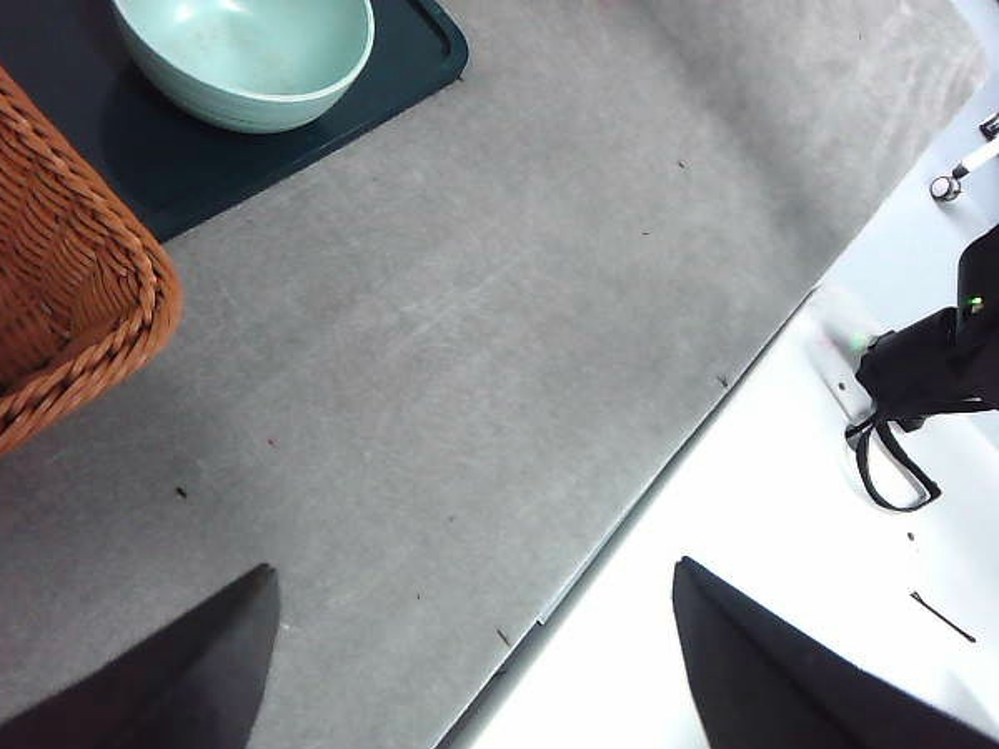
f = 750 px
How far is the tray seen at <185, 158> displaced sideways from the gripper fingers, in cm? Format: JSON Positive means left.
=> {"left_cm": 14.4}
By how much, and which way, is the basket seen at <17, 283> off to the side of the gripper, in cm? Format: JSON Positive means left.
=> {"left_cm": 18.9}
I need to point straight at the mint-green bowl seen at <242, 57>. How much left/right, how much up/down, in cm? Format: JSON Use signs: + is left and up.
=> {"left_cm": 12.7, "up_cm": 10.1}
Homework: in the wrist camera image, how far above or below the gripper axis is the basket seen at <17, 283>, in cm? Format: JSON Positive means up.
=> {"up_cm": 0.7}
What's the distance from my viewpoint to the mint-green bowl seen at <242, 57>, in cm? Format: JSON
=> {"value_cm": 40.4}
